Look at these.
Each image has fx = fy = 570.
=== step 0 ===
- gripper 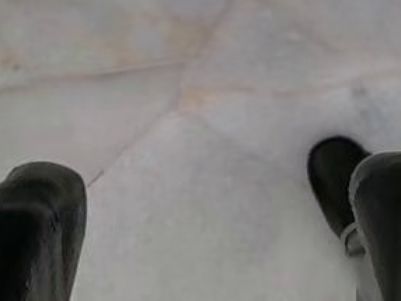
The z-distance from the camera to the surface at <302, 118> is 0.642 metres.
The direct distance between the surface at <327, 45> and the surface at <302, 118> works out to 0.084 metres.
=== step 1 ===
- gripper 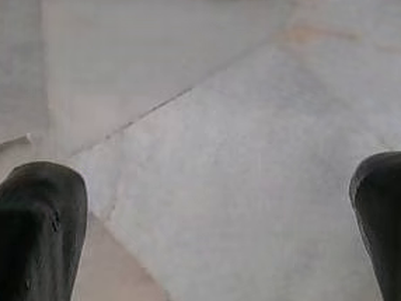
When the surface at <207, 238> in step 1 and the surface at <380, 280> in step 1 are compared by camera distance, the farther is the surface at <207, 238> in step 1.
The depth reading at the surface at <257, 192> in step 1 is 0.703 metres.
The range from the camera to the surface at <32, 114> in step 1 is 0.776 metres.
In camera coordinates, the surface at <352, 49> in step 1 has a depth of 0.676 metres.
